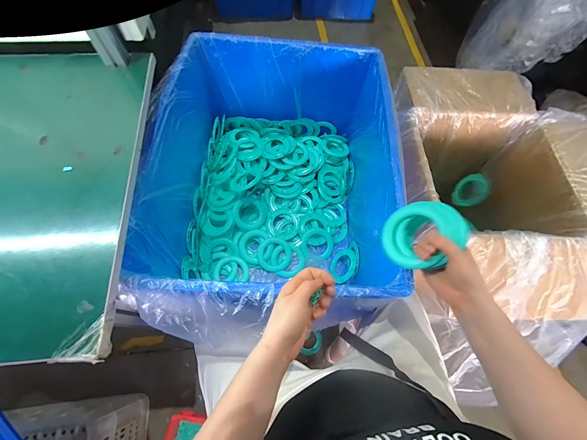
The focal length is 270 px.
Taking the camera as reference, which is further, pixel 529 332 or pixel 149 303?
pixel 529 332

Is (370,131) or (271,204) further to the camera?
(271,204)

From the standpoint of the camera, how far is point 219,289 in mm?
452

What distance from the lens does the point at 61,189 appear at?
0.461 metres

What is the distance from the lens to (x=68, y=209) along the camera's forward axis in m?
0.446

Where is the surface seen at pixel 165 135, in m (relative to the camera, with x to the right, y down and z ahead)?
(-0.302, -0.198, 0.632)

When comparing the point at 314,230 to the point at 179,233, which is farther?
the point at 314,230

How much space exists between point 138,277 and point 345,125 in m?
0.822

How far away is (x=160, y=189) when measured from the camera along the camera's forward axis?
611mm

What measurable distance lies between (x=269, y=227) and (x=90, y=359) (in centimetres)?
57.4

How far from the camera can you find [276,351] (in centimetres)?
30.8

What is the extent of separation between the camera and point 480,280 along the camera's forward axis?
1.220 ft

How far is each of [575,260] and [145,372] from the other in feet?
4.344

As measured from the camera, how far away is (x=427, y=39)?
220.1cm

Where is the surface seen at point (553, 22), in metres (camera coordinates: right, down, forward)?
(1.088, -0.828, 1.128)

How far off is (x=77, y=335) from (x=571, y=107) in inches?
86.04

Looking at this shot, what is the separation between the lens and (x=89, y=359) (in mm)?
359

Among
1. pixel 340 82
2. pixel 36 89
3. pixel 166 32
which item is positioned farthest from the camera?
pixel 166 32

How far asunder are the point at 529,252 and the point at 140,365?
1.245m

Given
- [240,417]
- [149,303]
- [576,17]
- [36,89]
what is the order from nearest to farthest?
[240,417] → [149,303] → [36,89] → [576,17]

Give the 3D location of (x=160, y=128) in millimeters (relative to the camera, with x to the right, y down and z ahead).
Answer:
(-302, -208, 614)

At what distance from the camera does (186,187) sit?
0.767 m

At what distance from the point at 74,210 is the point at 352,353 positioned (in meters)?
0.562
